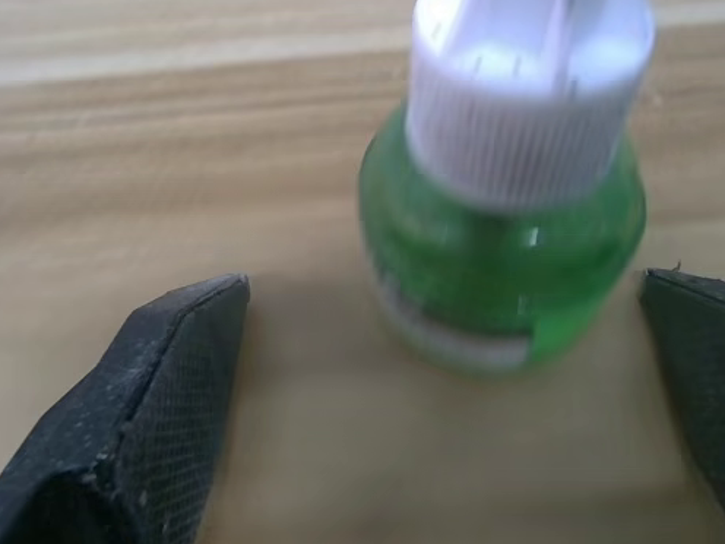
- Which is at a greater distance from the camera, the white cap at (519, 186) or the point at (181, 92)? Use a full sentence.
- Seen from the camera, of the white cap at (519, 186) and the point at (181, 92) the further one is the point at (181, 92).
- Report the depth value at the point at (709, 342). Use a full sentence.
- The camera depth at the point at (709, 342) is 7.7 cm.
- Is the point at (724, 525) or the point at (260, 243) the nearer one? Use a full sentence.
- Looking at the point at (724, 525) and the point at (260, 243), what sits nearer the lens is the point at (724, 525).
- Please estimate how far the point at (141, 142) lies from the white cap at (519, 186). Use a full sentence.
- As the crow flies, the point at (141, 142) to the white cap at (519, 186) is 9.7 cm.
- What's the distance from my viewpoint to the point at (624, 433)? Use a full sentence.
- The camera is separated from the point at (624, 433) by 9.1 cm.
- What depth does the camera see the point at (25, 277) at? Use a full sentence.
- From the look of it, the point at (25, 277) is 11.5 cm from the camera.
- Estimate, in the real 3D scene, the distance from the point at (25, 277) to the point at (624, 433). Use a full sentence.
- The segment joining the point at (25, 277) and the point at (624, 433) has a length of 11.3 cm.
